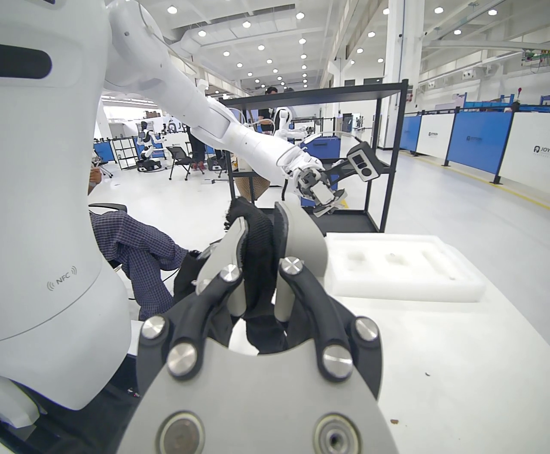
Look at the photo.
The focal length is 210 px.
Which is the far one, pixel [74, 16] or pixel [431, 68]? Pixel [431, 68].
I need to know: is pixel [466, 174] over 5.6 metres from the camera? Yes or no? No.
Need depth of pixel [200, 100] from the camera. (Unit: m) Around 0.5 metres.
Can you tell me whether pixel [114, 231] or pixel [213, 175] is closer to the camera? Pixel [114, 231].
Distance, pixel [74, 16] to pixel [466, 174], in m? Around 4.6 metres.
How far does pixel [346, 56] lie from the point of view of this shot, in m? Around 5.4 metres.
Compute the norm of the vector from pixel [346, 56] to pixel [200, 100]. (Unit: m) Around 7.0 metres.
